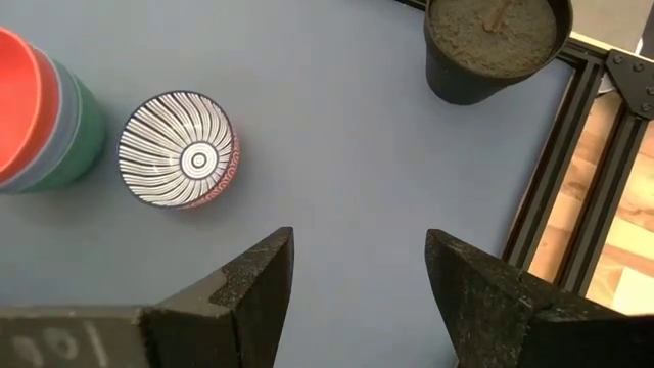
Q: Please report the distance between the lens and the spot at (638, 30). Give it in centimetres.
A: 37.0
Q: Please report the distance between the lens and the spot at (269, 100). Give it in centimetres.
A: 37.8
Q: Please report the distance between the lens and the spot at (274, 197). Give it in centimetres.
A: 35.7
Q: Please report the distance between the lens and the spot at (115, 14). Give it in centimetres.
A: 41.1
